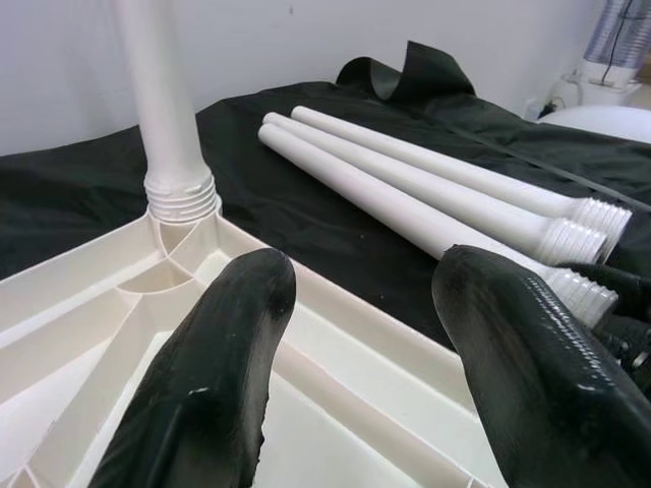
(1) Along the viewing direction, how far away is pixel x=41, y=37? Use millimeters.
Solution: 402
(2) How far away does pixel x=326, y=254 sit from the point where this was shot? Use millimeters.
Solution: 371
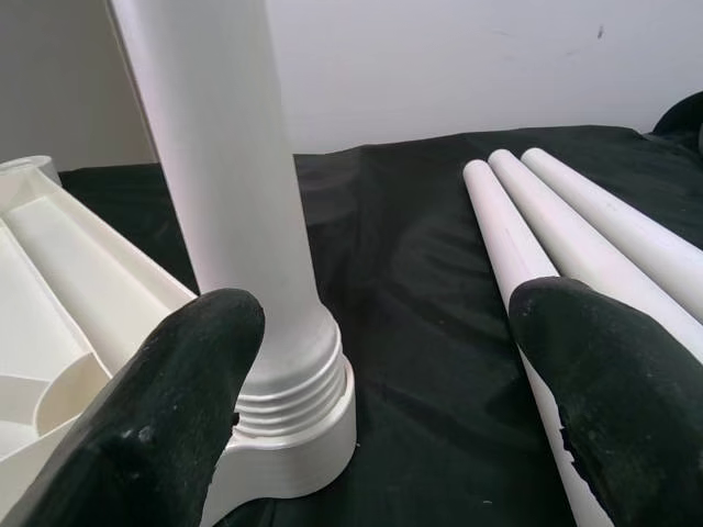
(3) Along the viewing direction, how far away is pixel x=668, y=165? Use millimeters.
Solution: 441
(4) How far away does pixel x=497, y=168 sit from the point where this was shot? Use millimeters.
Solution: 402
